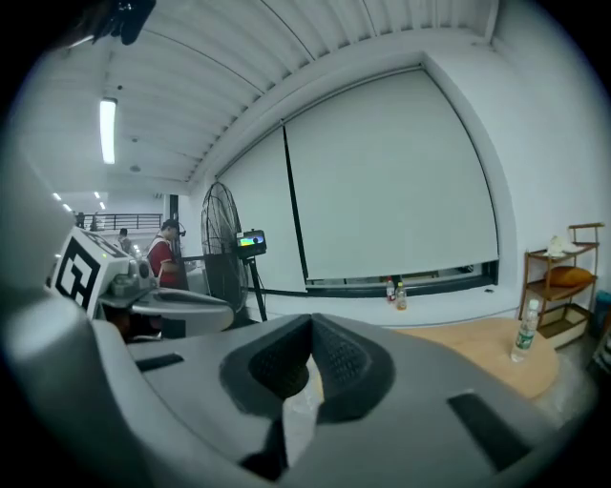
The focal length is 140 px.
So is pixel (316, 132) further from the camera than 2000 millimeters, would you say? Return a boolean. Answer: False
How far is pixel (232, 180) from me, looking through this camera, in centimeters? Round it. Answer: 208
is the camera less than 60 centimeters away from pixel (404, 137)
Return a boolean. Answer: False
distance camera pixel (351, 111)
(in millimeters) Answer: 1101
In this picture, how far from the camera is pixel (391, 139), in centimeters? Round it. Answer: 98
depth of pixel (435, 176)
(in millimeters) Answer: 851
